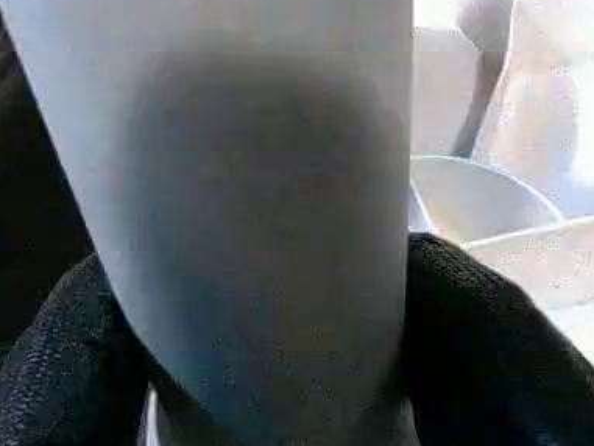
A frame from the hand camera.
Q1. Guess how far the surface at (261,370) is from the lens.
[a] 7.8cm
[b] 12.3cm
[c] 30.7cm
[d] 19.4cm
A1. a

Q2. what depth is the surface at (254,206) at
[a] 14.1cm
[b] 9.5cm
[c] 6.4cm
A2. c

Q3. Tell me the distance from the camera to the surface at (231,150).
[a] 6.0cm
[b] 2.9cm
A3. a

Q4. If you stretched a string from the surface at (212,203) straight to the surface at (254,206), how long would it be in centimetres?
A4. 0.4cm

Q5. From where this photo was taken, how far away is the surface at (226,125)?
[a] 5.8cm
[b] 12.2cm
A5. a

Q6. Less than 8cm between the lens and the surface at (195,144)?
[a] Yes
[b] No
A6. a

